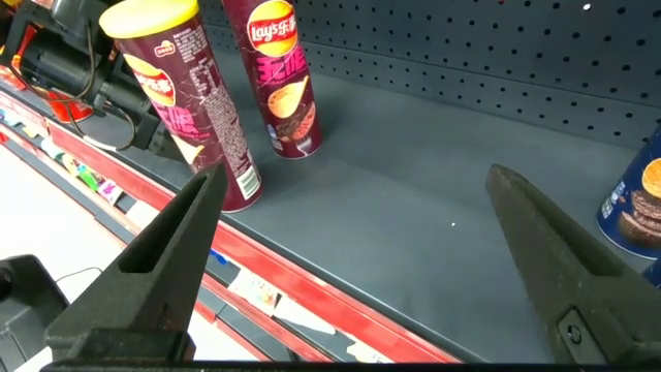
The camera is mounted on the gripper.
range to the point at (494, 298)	27.3cm
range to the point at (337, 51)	50.0cm
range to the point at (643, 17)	29.0cm
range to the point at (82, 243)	148.1cm
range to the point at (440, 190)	35.3cm
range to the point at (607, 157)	35.8cm
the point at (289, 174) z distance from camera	40.0cm
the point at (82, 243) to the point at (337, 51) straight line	152.8cm
